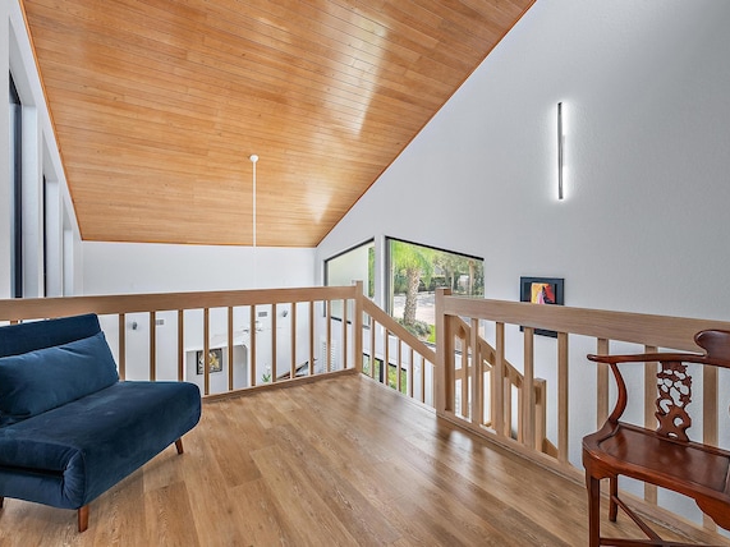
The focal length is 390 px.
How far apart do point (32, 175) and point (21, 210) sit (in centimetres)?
30

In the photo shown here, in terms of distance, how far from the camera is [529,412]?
2069 mm

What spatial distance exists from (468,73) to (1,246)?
14.8ft

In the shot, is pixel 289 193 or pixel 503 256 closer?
pixel 503 256

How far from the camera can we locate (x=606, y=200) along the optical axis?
3383 mm

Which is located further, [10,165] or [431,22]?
[431,22]

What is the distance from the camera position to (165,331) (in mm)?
6637

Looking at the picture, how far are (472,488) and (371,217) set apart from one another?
4.69m

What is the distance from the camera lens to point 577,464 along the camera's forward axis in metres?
3.71

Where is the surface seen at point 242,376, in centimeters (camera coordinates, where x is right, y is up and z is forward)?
(-252, -211, 802)

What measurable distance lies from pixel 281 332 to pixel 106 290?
3.09 meters

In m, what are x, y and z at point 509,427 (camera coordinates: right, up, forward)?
(0.94, -1.01, 2.62)

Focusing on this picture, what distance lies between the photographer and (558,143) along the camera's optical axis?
12.1 feet

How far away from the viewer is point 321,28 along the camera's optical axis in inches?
137

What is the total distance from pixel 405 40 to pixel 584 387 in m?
3.60

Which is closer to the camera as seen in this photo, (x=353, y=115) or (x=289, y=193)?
(x=353, y=115)

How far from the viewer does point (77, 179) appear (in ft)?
14.6

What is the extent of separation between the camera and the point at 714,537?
1468 mm

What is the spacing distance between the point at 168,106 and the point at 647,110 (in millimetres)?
4229

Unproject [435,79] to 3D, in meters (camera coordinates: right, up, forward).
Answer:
(0.77, 2.15, 4.41)

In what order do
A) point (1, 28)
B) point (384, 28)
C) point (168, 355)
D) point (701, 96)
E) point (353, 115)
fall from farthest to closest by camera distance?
1. point (168, 355)
2. point (353, 115)
3. point (384, 28)
4. point (701, 96)
5. point (1, 28)

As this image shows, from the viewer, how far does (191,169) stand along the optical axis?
15.7 ft

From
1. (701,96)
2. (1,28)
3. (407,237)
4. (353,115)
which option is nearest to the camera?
(1,28)
